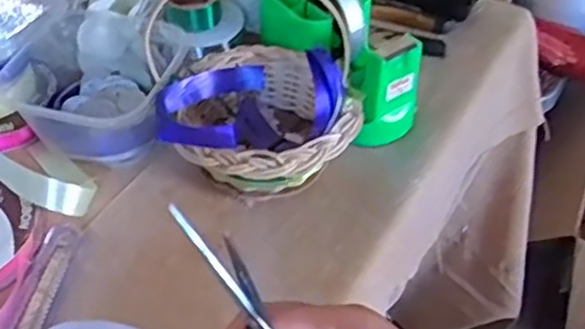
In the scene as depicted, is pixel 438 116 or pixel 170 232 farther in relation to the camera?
pixel 438 116

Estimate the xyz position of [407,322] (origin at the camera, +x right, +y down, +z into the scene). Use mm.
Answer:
(140, 192, 854)

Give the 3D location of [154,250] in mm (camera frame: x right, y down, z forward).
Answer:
(-91, 56, 456)

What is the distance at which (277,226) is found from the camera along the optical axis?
0.466m

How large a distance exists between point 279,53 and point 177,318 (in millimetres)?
208

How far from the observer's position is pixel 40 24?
51.4cm

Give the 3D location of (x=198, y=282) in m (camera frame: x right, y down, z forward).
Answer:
(-0.058, 0.074, 0.433)

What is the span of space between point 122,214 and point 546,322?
0.690m

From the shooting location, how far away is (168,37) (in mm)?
545

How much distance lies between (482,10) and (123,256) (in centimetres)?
37.6

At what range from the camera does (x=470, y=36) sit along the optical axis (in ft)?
1.964

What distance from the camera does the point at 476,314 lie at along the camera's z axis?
81.1 cm

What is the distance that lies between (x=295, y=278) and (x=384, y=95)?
0.144 m

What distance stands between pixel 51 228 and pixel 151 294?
0.086m

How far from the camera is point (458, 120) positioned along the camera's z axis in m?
0.551

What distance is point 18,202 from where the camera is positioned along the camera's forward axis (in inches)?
18.05

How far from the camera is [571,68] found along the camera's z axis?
93.6cm

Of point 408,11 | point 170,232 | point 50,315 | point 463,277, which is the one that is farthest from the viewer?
point 463,277

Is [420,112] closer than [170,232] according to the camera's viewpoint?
No

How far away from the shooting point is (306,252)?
0.452 meters

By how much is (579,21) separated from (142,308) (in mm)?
821

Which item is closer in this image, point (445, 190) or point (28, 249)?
point (28, 249)

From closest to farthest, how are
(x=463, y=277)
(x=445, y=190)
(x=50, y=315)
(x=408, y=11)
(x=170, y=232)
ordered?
(x=50, y=315)
(x=170, y=232)
(x=445, y=190)
(x=408, y=11)
(x=463, y=277)
